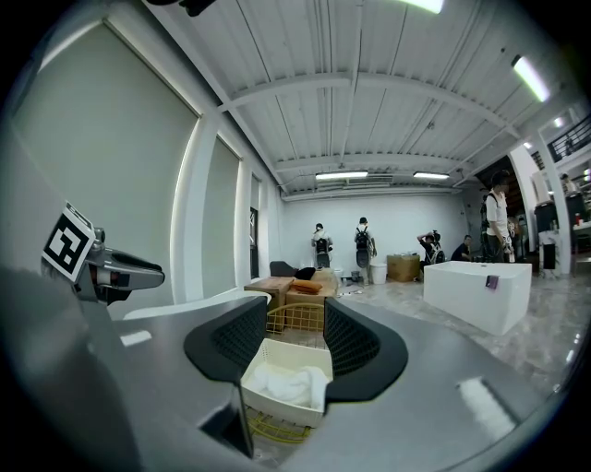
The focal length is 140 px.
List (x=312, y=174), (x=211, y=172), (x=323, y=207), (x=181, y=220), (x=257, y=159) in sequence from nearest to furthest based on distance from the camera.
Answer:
(x=181, y=220)
(x=211, y=172)
(x=257, y=159)
(x=312, y=174)
(x=323, y=207)

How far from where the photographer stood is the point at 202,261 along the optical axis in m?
1.30

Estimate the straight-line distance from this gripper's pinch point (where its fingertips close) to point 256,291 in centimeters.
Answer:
154.1

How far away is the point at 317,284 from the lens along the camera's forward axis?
5.218 ft

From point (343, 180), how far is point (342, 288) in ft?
8.96

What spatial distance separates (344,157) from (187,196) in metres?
2.73

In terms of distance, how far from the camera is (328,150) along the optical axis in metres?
2.44

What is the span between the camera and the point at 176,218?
986 millimetres

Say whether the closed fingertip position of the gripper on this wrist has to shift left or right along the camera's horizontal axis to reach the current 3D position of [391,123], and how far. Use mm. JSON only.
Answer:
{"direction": "right", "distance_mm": 1519}

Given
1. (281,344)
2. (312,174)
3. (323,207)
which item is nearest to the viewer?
(281,344)

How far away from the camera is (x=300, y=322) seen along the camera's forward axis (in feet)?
4.68

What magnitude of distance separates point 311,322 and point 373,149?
3138 millimetres

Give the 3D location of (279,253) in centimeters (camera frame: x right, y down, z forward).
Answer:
(-40.9, 57.8, 339.2)

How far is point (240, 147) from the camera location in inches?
71.64

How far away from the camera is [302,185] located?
155.90 inches

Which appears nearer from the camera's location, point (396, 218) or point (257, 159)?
point (257, 159)

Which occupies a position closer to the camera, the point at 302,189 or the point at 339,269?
the point at 339,269

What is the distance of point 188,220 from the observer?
3.326 feet

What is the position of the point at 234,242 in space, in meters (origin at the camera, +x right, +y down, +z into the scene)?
(-0.897, 0.177, 1.911)

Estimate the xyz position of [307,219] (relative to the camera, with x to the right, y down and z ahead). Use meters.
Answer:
(0.352, -0.317, 3.985)

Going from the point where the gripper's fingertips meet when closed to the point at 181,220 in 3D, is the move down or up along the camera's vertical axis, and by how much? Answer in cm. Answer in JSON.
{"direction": "up", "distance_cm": 13.8}

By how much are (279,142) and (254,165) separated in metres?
0.61

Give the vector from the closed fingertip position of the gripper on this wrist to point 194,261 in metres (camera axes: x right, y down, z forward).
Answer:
(-0.880, 0.216, 0.935)

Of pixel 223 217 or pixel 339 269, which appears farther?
pixel 339 269

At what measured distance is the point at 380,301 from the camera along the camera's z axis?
1.93 metres

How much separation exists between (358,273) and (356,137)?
315.4 cm

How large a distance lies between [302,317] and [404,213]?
4056 mm
